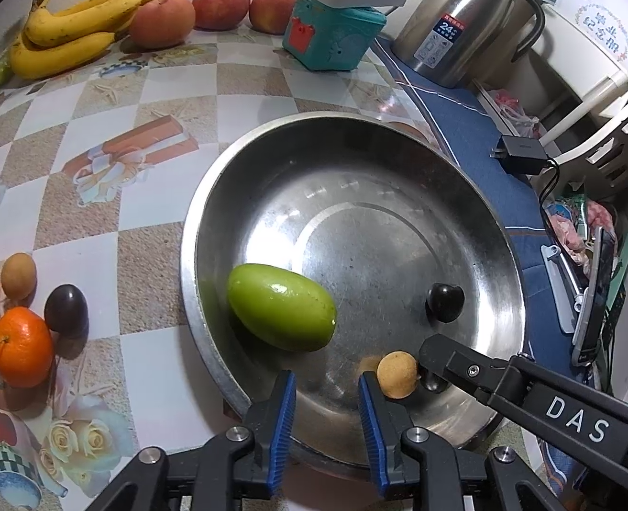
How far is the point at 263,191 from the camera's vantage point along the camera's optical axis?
17.8 centimetres

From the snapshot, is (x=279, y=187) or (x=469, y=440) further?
(x=279, y=187)

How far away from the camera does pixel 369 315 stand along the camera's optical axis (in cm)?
17.3

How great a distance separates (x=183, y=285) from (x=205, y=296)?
1.1 centimetres

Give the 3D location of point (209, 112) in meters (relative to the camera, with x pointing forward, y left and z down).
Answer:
(0.203, 0.081, -0.115)

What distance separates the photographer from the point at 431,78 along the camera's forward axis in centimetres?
37.8

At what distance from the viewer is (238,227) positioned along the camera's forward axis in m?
0.162

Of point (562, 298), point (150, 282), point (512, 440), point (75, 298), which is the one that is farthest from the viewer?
point (562, 298)

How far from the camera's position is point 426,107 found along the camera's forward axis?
0.322 meters

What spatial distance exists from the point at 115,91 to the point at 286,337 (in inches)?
10.20

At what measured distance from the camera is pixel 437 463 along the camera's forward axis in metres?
0.054

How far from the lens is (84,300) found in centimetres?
11.5

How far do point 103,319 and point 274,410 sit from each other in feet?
0.360

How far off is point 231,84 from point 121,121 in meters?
0.100

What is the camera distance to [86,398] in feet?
0.340

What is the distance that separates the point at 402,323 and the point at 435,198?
0.114m

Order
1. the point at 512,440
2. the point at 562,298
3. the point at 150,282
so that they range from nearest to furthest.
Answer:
the point at 150,282 → the point at 512,440 → the point at 562,298

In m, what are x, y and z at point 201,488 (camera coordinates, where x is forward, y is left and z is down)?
(0.046, 0.026, 0.050)

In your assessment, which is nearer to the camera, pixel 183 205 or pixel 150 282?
pixel 150 282

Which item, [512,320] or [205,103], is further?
[205,103]

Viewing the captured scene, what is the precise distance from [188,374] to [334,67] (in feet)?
1.050

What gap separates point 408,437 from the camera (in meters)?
0.066

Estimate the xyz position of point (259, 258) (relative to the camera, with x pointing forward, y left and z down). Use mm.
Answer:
(165, 31, 1)
